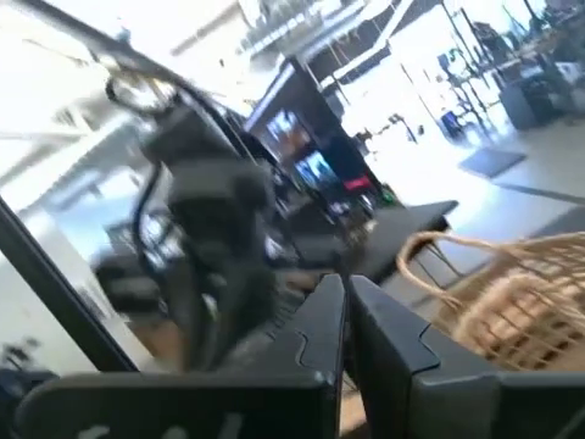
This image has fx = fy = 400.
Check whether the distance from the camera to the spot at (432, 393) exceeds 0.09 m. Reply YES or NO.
NO.

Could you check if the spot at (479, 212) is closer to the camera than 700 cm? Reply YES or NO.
YES.

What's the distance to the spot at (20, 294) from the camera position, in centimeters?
365.7 cm.

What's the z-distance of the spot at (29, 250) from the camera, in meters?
0.580 m.

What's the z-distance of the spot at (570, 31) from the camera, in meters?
3.847 m.

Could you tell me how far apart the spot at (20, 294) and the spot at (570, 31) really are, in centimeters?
589.7 cm.

